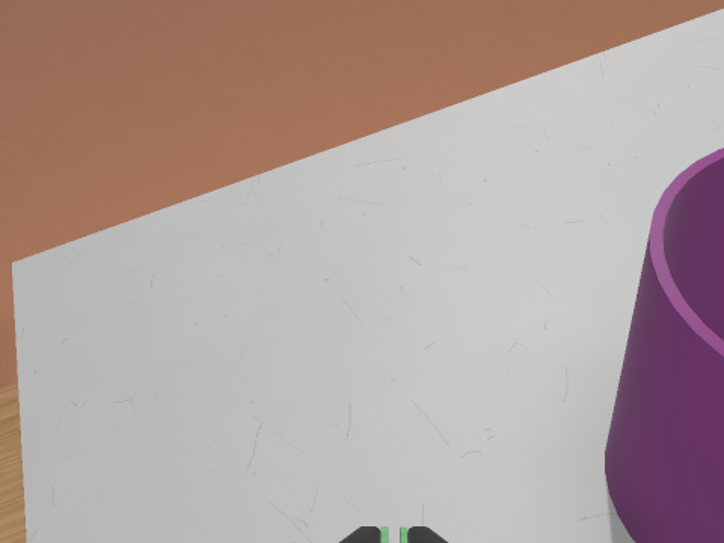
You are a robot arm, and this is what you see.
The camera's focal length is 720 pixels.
Query: Say the depth of the point at <587, 349>. [millimeters]
Result: 280mm
Query: Let me know how far beyond the point at <487, 445> the point at <493, 3> sits along the viewing direction. [millimeters]
Result: 2034mm
Query: What's the difference between how far the point at <578, 8> is and how far the point at <489, 257> is from the camera, in millimeters?
Result: 1881mm
Query: Say which is more distant from the camera: the point at <355, 340> or the point at <584, 23>.
Result: the point at <584, 23>
